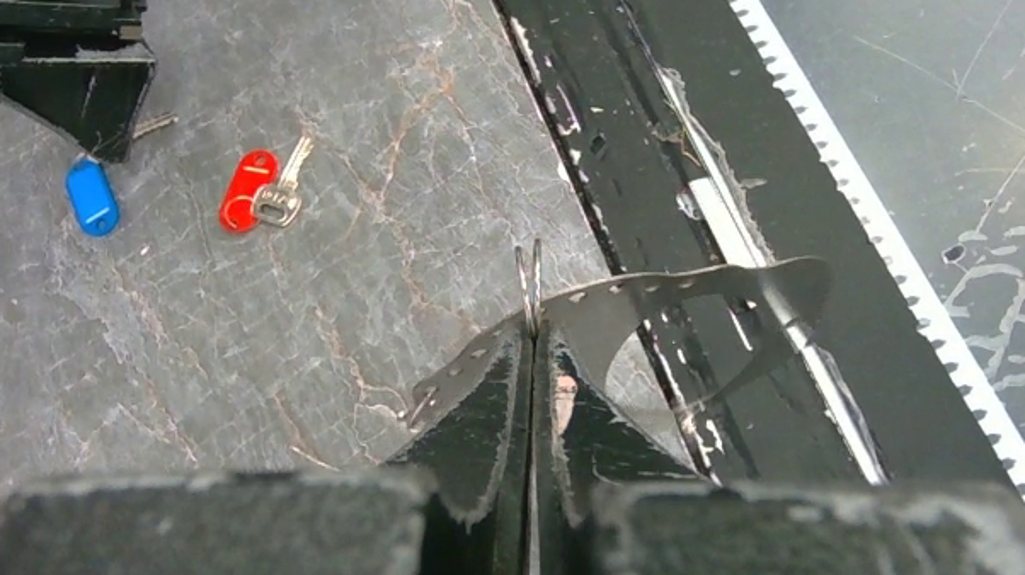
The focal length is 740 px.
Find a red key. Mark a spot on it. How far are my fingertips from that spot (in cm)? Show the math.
Where the fingertips would meet: at (534, 339), depth ≈ 14.9 cm
Red key: at (254, 172), depth ≈ 39.5 cm
Forward = object depth - fingertip depth = 39.5 - 14.9 = 24.6 cm
Right of the fingertips ≈ -15.4 cm
Down from the fingertips ≈ -5.9 cm
Straight-line distance = √(forward² + right² + down²) = √(24.6² + (-15.4)² + (-5.9)²) = 29.6 cm
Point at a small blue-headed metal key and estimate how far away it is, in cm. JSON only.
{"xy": [89, 186], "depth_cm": 39.9}
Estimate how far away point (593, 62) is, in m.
0.397
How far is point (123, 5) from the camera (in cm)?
31.6
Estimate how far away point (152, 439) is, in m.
0.355
